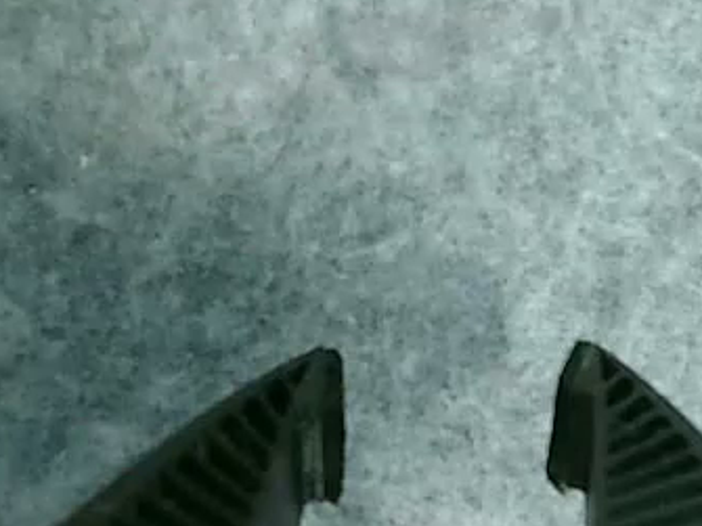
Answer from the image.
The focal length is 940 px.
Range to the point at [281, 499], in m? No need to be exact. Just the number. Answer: 0.10
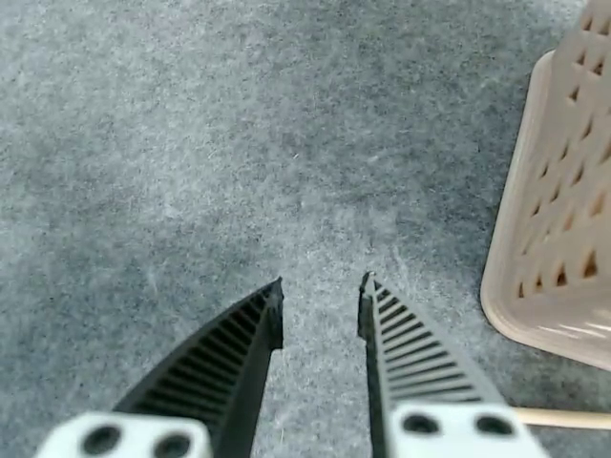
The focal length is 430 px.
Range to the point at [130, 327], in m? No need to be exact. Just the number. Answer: 0.20
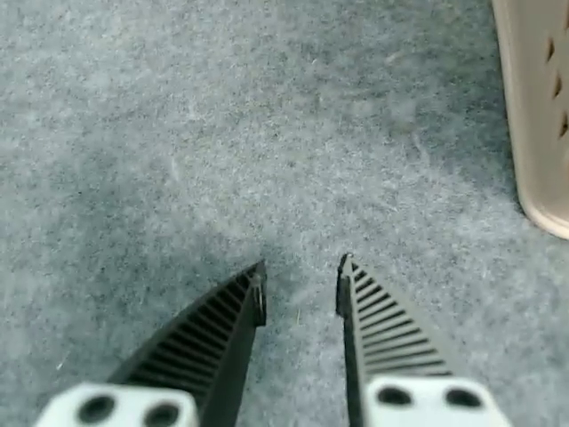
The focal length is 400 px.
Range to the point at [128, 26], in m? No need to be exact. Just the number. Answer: 0.23
